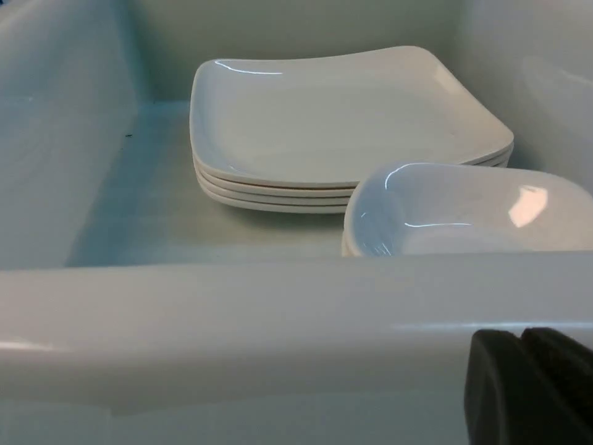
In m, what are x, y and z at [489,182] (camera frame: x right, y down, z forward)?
(0.106, -0.022, 0.307)

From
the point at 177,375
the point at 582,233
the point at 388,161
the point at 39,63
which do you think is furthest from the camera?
the point at 388,161

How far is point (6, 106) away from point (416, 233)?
0.237m

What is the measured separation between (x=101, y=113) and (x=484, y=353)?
1.376 ft

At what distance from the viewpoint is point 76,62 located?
412 millimetres

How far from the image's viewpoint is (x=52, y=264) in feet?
1.178

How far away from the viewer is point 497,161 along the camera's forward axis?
1.253 ft

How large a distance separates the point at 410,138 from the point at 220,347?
1.193 feet

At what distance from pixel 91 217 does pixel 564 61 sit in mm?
358

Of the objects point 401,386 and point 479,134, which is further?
point 479,134

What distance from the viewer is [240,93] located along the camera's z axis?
0.516 m

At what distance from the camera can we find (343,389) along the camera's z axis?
120 mm

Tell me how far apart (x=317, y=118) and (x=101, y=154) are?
183 mm

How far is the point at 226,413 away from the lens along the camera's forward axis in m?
0.123

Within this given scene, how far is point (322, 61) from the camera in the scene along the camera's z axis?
56.5 centimetres

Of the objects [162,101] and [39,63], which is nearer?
[39,63]

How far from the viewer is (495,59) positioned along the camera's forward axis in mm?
511

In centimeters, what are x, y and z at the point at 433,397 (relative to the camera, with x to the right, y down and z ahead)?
(3.0, 3.8, 12.2)

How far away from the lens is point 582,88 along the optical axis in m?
0.372

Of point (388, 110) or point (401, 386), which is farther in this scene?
point (388, 110)

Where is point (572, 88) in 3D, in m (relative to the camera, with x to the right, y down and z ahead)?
(0.188, -0.091, 0.382)

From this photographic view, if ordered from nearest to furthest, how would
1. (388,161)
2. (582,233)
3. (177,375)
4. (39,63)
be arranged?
(177,375)
(582,233)
(39,63)
(388,161)

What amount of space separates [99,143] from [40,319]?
0.357 metres
